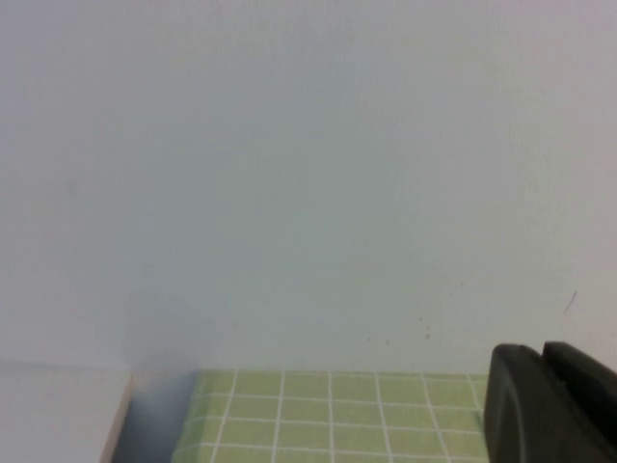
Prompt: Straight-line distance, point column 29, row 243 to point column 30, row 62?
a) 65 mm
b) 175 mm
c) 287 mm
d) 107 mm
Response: b) 175 mm

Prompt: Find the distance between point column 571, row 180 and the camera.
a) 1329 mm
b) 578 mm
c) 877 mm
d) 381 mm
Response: b) 578 mm

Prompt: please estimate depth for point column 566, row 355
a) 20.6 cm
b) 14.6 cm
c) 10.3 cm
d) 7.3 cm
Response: c) 10.3 cm

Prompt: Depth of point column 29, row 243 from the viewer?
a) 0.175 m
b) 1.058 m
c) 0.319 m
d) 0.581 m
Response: d) 0.581 m

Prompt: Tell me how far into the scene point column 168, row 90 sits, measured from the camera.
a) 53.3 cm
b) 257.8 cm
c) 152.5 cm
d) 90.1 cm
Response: a) 53.3 cm

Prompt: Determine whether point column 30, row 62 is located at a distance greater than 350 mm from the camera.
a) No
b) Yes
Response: b) Yes

